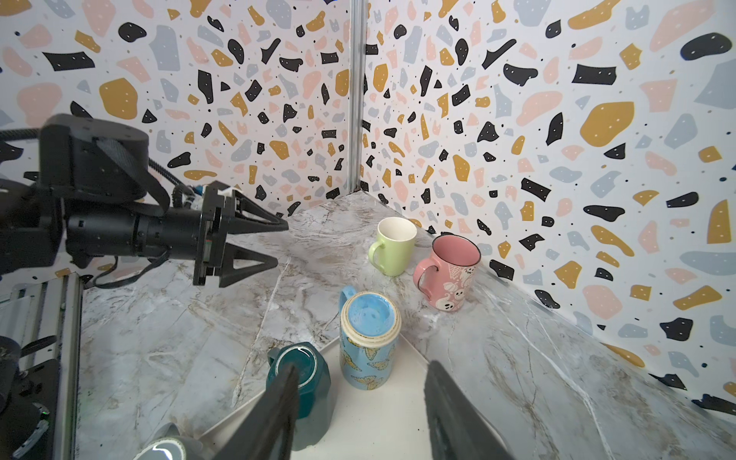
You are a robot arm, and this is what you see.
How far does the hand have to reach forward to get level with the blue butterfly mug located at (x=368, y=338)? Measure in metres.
0.169 m
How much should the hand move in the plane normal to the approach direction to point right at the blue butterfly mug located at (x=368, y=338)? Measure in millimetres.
10 mm right, 175 mm down
